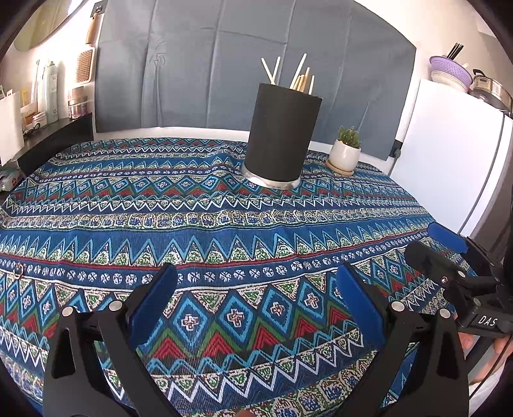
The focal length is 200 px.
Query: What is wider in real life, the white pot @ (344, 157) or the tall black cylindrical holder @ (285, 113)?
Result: The tall black cylindrical holder.
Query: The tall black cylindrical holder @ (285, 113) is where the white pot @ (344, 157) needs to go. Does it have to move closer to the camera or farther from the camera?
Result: Closer.
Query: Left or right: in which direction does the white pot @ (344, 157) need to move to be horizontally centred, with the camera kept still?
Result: Left.
